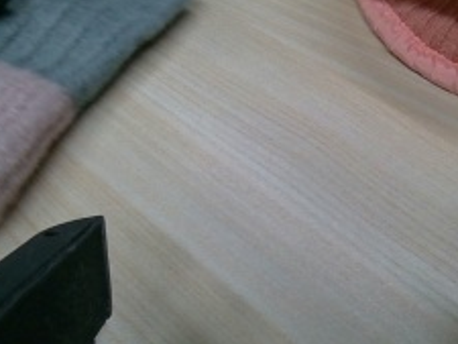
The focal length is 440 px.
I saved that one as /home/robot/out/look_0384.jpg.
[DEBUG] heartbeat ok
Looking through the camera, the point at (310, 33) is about 16.5 centimetres away.
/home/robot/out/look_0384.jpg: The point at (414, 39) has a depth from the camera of 14.9 centimetres.
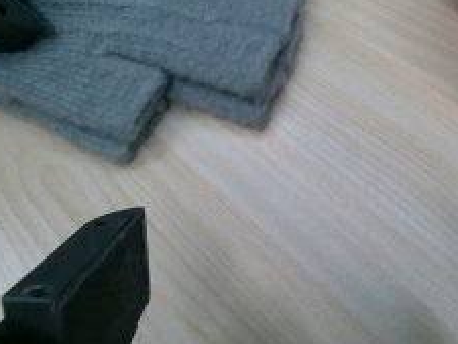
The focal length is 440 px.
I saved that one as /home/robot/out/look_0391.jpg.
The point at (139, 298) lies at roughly 8.7 centimetres from the camera.
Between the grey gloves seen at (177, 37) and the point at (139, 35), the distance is 1.4 centimetres.
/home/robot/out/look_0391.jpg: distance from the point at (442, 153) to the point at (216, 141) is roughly 7.6 centimetres
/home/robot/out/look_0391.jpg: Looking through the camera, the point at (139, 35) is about 16.6 centimetres away.
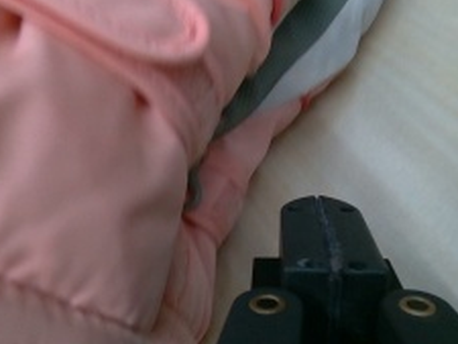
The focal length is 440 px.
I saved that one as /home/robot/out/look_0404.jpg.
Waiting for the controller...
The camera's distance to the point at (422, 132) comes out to 14.8 centimetres.
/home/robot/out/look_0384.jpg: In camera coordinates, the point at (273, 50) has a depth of 16.2 centimetres.
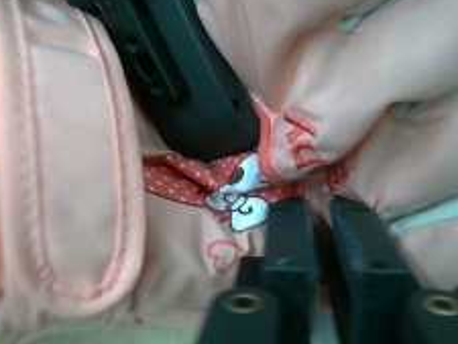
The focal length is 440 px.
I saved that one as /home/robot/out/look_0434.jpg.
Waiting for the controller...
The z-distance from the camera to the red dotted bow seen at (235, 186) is 9.3 centimetres.
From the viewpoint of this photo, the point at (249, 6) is 7.8 centimetres away.
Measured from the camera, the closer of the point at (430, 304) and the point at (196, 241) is the point at (430, 304).
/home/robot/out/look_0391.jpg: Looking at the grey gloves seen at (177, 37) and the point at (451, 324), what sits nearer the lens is the point at (451, 324).
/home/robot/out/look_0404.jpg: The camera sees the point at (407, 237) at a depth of 13.3 centimetres.
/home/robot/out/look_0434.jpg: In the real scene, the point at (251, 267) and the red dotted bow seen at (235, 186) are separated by 2.0 centimetres, point to point.
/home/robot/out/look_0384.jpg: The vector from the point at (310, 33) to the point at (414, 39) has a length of 3.7 centimetres.
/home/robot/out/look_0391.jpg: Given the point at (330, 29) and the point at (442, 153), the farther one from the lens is the point at (330, 29).
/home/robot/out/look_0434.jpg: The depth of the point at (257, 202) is 9.4 centimetres.
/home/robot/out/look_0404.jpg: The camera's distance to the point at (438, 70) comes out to 15.8 centimetres.
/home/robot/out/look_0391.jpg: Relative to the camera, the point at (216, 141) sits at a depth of 15.5 centimetres.
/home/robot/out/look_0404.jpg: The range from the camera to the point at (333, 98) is 16.4 centimetres.
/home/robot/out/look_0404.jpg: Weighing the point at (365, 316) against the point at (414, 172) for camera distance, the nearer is the point at (365, 316).
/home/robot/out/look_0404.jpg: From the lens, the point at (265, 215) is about 14.9 centimetres away.
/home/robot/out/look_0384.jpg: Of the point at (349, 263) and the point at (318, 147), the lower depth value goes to the point at (349, 263).
